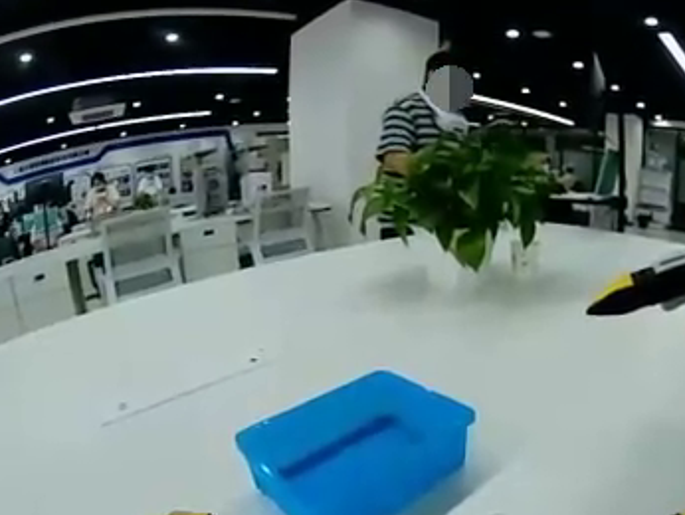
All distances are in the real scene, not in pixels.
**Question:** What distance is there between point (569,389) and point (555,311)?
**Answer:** 27.2 centimetres

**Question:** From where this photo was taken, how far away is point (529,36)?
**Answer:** 368.1 centimetres

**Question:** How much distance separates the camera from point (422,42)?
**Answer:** 352.2 centimetres

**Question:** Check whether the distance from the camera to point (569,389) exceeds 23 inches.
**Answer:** No

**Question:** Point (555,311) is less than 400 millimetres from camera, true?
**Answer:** No

